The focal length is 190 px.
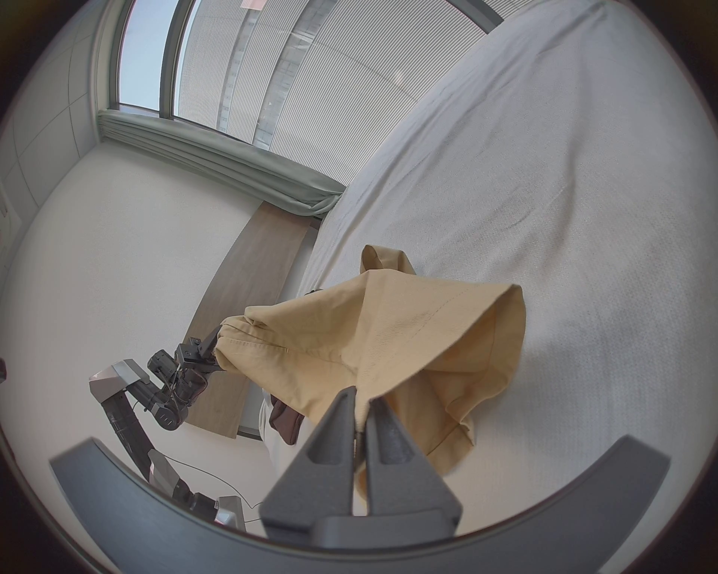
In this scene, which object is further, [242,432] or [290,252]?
[290,252]

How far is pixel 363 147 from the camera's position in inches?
41.55

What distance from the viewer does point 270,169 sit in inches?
41.90

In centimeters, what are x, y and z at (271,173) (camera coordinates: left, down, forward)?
(56.9, -73.9, 108.5)

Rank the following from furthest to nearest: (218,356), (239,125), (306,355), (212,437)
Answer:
(239,125) > (212,437) > (218,356) > (306,355)

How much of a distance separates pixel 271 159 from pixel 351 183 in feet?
1.802

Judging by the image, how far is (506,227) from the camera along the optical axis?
0.153 m

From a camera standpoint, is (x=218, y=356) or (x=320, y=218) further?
(x=320, y=218)

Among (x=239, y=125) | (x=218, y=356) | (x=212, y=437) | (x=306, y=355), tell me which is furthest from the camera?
(x=239, y=125)

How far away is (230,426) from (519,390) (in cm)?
108.7

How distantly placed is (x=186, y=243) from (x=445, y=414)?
4.670 ft

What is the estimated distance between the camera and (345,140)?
3.362 ft

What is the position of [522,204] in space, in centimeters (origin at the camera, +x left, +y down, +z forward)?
(-15.6, -7.8, 14.1)

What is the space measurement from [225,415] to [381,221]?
1.044 m

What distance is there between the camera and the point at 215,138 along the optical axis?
0.877m

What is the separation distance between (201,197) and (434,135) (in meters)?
1.500

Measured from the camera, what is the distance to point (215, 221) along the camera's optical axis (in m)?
1.069

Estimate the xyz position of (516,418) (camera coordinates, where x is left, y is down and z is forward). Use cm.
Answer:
(-10.7, 8.9, 9.2)

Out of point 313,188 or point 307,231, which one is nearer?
point 313,188

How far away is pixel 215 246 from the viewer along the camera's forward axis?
1019 millimetres

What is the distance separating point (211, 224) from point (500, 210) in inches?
57.45

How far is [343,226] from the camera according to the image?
743 millimetres

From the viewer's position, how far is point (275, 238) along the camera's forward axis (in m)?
1.199
